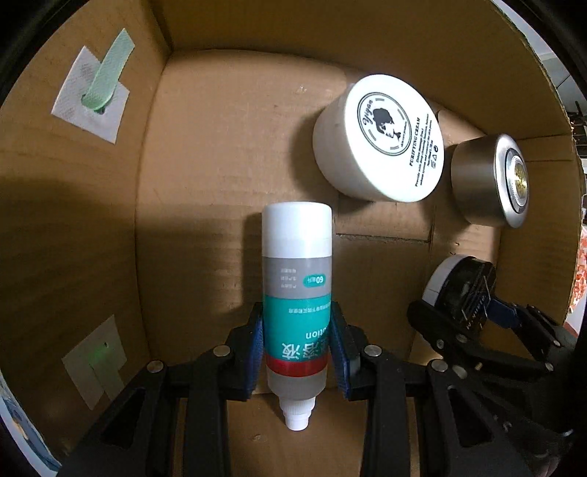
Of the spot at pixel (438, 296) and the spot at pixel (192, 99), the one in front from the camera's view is the spot at pixel (192, 99).
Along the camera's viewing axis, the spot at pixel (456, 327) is 90 millimetres out.
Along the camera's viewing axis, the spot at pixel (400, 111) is 75 millimetres out.
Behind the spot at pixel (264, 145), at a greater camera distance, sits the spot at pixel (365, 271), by 22 millimetres.
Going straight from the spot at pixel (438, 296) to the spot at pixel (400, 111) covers 102 millimetres.
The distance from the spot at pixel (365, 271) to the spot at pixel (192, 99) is 136 millimetres.
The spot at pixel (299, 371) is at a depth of 86 millimetres.
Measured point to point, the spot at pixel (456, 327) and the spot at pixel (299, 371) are 84 millimetres apart.
